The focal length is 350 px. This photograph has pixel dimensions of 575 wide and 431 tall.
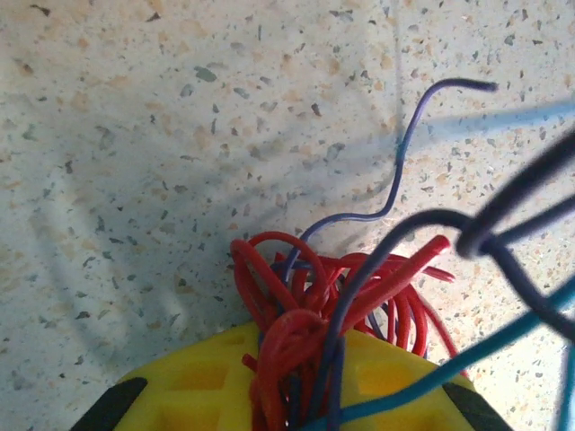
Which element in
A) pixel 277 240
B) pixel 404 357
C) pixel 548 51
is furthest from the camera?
pixel 548 51

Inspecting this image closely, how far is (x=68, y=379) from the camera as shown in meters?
0.08

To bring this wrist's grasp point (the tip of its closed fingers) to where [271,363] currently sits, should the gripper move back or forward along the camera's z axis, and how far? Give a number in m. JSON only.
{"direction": "back", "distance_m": 0.030}

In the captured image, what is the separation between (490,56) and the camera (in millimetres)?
109

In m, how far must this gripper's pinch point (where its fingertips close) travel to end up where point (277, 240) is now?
0.03

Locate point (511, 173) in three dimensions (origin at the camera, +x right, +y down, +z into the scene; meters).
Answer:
(0.077, -0.014, 0.118)

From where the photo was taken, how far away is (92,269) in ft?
0.26

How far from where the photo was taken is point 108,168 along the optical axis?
0.259ft

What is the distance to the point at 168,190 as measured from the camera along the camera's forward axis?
8.4cm

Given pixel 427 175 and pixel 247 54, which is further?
pixel 427 175

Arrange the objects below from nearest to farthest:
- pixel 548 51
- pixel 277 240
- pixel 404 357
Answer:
pixel 404 357
pixel 277 240
pixel 548 51

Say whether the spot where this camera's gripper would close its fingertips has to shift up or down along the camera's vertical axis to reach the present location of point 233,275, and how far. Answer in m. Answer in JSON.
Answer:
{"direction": "up", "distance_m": 0.019}

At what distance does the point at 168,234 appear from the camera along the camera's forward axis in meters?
0.09

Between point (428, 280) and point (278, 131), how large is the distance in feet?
0.22

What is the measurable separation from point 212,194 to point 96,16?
0.05m

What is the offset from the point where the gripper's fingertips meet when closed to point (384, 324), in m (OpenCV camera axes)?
(0.029, 0.000, 0.015)

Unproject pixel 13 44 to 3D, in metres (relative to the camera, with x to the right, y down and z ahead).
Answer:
(-0.056, -0.035, 0.071)

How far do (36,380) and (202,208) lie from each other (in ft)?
0.18

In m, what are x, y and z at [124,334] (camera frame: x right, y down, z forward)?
(-0.040, 0.029, 0.085)

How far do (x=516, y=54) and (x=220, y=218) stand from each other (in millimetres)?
108

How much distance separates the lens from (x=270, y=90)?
0.09 meters

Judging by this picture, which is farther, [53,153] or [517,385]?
[517,385]

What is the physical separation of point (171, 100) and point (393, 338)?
88 mm

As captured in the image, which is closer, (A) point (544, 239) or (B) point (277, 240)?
(B) point (277, 240)

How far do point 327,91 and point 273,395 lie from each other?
74 mm

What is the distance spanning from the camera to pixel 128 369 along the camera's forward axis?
86 millimetres

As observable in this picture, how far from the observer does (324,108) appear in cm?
9.4
